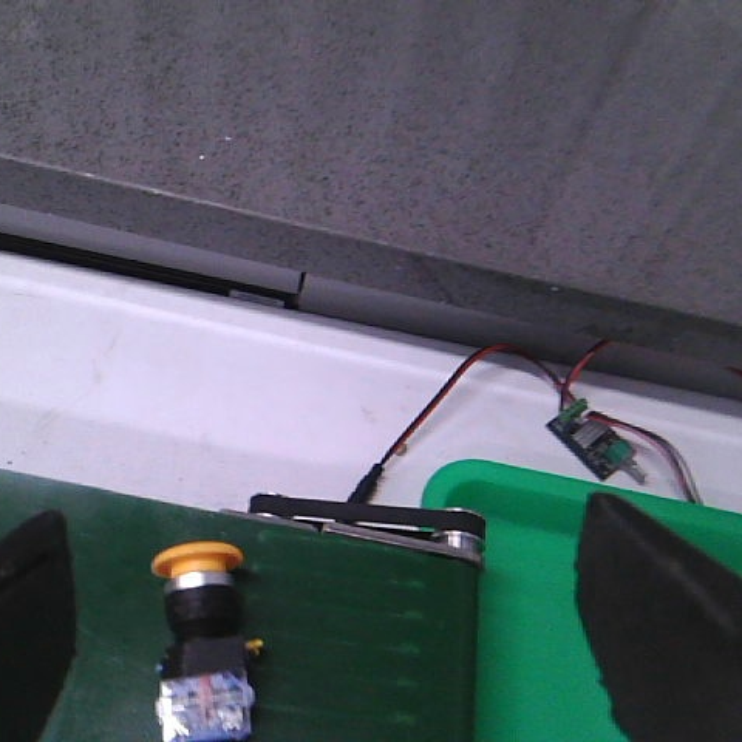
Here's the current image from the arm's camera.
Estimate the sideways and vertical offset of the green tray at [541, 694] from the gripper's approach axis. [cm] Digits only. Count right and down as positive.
+11, +23
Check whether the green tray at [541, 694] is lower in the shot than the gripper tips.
yes
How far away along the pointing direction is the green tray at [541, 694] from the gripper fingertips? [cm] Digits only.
21
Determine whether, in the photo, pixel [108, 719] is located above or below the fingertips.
below
